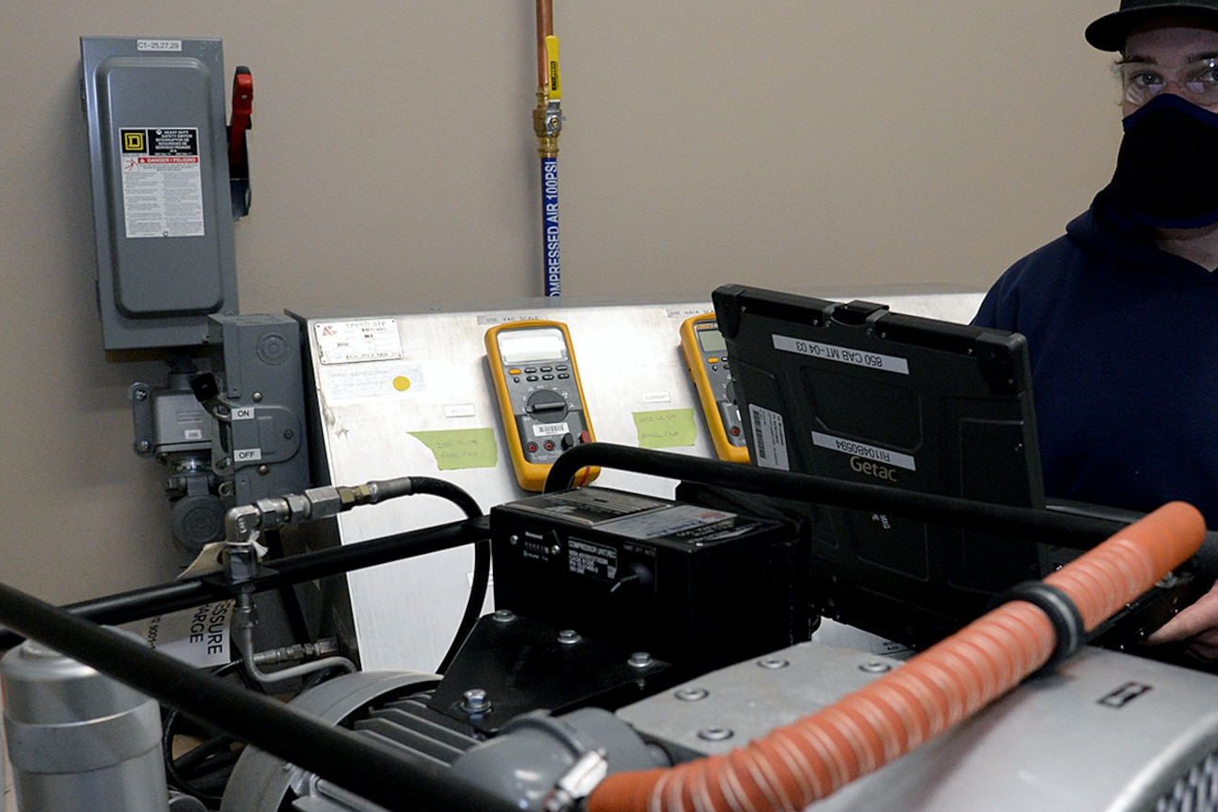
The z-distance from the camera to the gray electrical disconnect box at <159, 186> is 228 centimeters.
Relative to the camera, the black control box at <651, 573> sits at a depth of 138 centimeters.
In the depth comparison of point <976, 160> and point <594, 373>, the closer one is point <594, 373>.
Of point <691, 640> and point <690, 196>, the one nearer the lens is point <691, 640>.
